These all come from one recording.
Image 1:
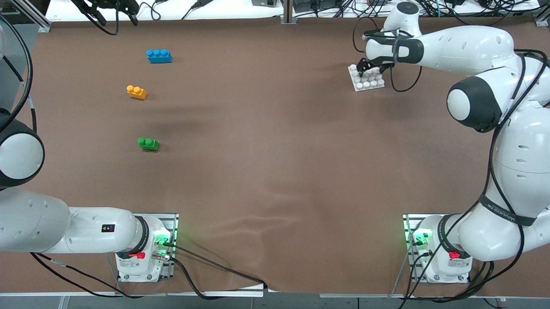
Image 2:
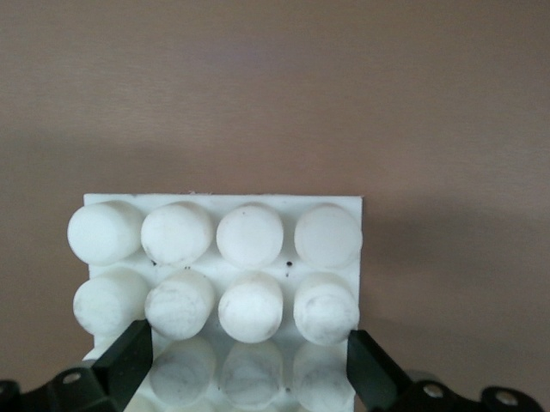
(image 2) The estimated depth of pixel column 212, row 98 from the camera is 0.149 m.
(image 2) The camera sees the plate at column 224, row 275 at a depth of 0.148 m.
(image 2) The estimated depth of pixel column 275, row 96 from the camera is 0.147 m.
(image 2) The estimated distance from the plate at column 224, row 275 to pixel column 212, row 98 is 0.080 m.
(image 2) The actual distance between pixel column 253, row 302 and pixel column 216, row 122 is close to 0.080 m.
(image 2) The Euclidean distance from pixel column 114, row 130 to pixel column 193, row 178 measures 0.043 m.
